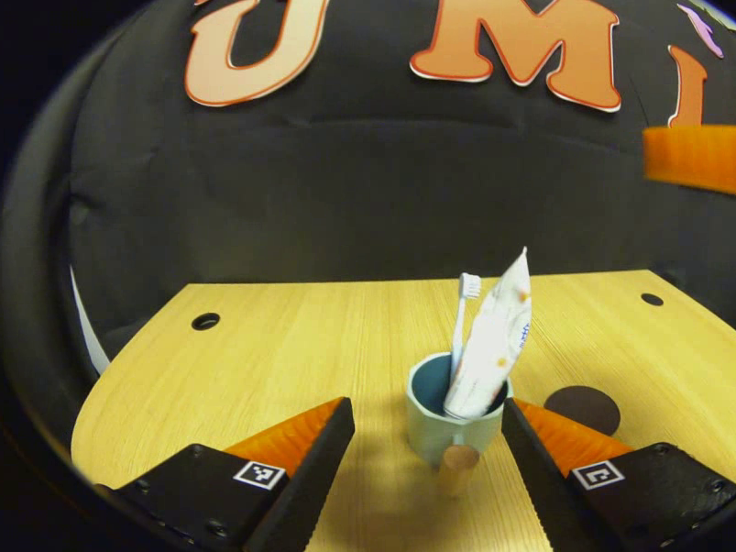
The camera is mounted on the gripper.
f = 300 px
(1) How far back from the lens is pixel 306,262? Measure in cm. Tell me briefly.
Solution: 56.2 cm.
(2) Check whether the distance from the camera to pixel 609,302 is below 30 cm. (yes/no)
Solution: No
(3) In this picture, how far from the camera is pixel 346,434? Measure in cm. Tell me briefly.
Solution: 13.2 cm.
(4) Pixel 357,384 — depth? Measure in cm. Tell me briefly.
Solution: Roughly 33.3 cm.
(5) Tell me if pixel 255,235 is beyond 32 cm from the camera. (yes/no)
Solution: Yes
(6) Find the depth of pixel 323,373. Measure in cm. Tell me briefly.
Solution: Somewhere near 35.5 cm.
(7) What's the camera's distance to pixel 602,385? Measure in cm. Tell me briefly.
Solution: It's roughly 25.1 cm from the lens.
